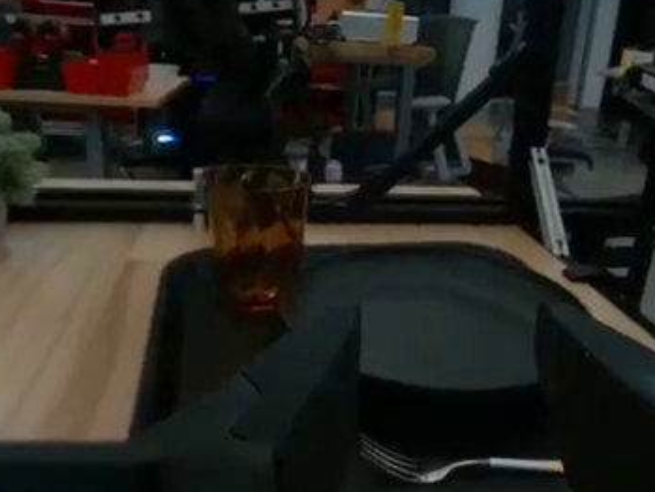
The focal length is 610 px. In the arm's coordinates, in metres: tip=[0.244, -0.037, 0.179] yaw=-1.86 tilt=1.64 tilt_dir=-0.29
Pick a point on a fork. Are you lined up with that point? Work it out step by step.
Fork: pixel (423, 472)
Where the gripper would land if lowered vertically: below the image
Gap right in the image: about 0.015 m
Gap up in the image: about 0.199 m
Image right, in the arm's axes = (cos(yaw), sin(yaw)) = (cos(-1.86), sin(-1.86)) = (-0.285, -0.958)
Image up, in the arm's axes = (-sin(yaw), cos(yaw)) = (0.958, -0.285)
Move = gap right * image right + gap up * image up = 0.015 * (-0.285, -0.958) + 0.199 * (0.958, -0.285) = (0.186, -0.071) m
Goal = tip + move = (0.244, -0.037) + (0.186, -0.071) = (0.430, -0.108) m
Length of the move = sqrt(0.186^2 + (-0.071)^2) = 0.199 m
Lined up (within 0.02 m)? 0.199 >= 0.02, so no
